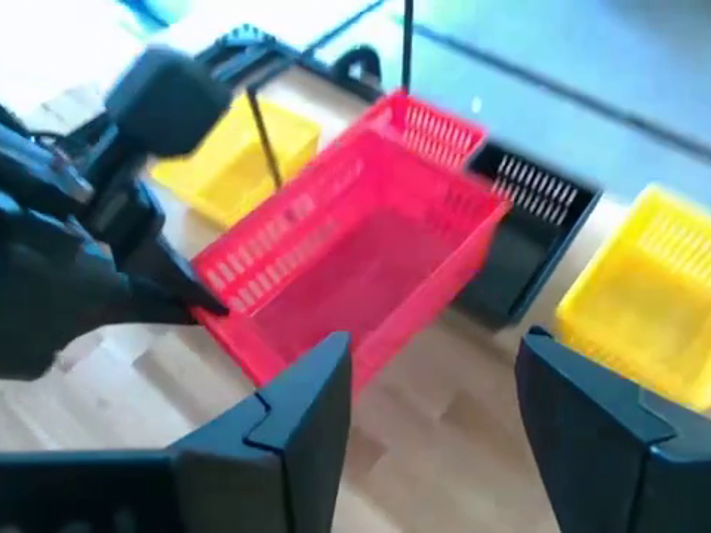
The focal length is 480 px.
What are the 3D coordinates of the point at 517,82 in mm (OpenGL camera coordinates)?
(685, 777, -1985)

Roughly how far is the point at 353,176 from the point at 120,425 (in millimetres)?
291

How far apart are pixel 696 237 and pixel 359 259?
0.279 metres

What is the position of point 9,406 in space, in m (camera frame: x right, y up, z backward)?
(-0.304, -0.124, -0.446)

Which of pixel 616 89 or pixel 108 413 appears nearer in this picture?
pixel 108 413

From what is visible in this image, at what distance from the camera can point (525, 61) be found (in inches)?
80.99

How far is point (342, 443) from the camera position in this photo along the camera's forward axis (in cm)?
9.3

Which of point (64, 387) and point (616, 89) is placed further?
point (616, 89)

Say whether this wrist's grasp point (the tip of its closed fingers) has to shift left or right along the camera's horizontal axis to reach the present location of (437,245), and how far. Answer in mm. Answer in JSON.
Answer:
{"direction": "right", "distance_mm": 47}

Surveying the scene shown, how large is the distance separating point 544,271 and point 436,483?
196 mm

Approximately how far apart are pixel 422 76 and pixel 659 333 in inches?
73.95

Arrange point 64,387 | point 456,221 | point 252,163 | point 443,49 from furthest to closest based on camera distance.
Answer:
point 443,49, point 252,163, point 64,387, point 456,221

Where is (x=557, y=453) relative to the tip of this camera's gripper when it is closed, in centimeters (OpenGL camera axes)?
(1.7, -1.4, 2.5)

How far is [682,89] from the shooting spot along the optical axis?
1.888 m

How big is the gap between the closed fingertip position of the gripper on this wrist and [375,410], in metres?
0.325

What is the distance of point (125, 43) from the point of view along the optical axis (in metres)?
0.746

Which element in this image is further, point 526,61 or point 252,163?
point 526,61

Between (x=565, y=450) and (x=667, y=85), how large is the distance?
93.04 inches

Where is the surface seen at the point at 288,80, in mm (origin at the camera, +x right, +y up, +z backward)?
(-92, 257, -676)

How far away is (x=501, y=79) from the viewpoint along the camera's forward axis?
2.005 meters

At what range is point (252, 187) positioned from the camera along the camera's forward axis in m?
0.567

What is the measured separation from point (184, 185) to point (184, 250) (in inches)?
3.04

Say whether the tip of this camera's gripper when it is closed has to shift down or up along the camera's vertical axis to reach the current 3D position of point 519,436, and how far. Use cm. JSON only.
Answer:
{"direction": "down", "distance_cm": 12.3}

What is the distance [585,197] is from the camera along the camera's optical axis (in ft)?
1.355

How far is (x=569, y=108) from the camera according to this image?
6.139 ft

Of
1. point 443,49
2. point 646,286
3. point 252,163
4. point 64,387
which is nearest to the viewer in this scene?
point 646,286

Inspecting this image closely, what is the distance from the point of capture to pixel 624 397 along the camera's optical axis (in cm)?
7.0
